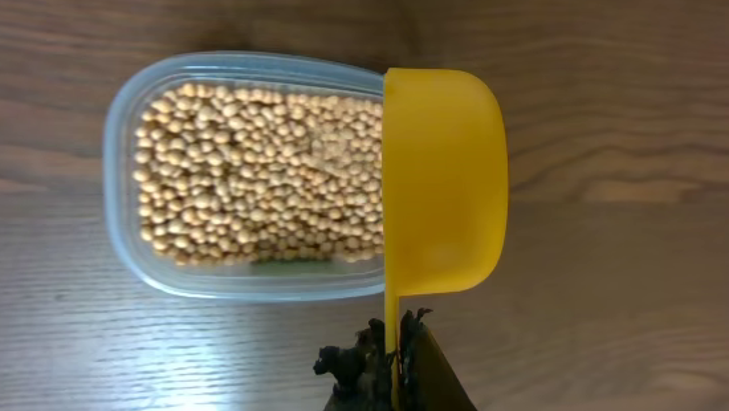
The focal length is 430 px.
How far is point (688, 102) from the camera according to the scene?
35.0 centimetres

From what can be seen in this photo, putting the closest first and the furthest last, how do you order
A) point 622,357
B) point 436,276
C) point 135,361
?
point 436,276 < point 135,361 < point 622,357

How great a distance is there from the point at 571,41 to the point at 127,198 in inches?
12.23

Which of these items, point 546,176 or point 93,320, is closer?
point 93,320

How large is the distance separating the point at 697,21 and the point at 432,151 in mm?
379

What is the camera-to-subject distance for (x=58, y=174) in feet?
0.84

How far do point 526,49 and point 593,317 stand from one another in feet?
0.76

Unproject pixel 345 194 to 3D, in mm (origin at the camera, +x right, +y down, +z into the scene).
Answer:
(-11, -6, 245)

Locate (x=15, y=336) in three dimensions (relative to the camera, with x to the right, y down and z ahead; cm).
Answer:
(-21.1, 7.9, 26.7)

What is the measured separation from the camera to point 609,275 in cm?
35.9

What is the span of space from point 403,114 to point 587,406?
394 millimetres

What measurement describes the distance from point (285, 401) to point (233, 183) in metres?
0.18

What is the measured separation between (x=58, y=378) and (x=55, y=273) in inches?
2.72

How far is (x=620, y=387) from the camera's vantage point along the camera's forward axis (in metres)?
0.38

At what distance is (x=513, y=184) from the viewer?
32.3 cm

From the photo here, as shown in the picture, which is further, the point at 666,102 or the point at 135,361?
the point at 666,102

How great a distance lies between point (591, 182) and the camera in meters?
0.34

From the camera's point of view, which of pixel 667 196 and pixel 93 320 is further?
pixel 667 196

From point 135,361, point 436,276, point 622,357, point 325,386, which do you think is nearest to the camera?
point 436,276

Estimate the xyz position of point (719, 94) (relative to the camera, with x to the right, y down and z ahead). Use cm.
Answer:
(30.7, -9.6, 35.6)

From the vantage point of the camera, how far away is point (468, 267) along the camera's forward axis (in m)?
0.10

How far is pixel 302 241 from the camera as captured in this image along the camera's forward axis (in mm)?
247

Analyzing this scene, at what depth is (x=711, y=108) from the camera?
14.00 inches
